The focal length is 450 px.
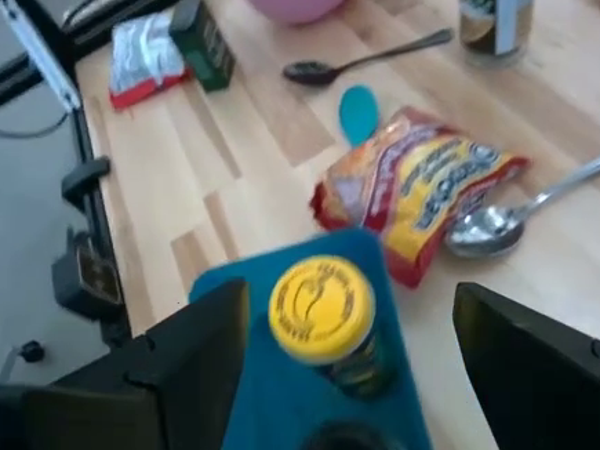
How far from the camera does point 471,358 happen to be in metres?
0.095

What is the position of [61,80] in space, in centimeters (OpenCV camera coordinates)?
(-30.9, -18.7, 58.5)

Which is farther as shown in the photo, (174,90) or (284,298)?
(174,90)

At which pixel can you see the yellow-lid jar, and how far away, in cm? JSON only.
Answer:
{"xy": [322, 312], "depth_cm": 20.2}

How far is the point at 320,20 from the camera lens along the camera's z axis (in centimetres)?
51.7

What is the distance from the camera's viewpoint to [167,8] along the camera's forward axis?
25.83 inches

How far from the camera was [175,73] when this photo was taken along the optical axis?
528mm

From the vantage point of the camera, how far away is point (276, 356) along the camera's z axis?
1.046 ft

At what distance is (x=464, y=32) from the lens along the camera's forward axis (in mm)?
384

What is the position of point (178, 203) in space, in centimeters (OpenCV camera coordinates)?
(-11.6, -2.1, 43.4)

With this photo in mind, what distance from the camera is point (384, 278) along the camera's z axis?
256 mm

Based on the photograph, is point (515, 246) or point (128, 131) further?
point (128, 131)

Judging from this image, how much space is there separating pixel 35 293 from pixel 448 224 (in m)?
1.720

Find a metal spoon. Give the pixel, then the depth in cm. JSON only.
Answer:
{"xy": [555, 191], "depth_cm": 31.4}

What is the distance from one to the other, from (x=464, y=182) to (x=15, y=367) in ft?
5.385

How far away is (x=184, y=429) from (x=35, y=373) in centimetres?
165.4

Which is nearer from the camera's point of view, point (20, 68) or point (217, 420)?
point (217, 420)

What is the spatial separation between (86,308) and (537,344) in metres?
0.358

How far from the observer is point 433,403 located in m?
0.270
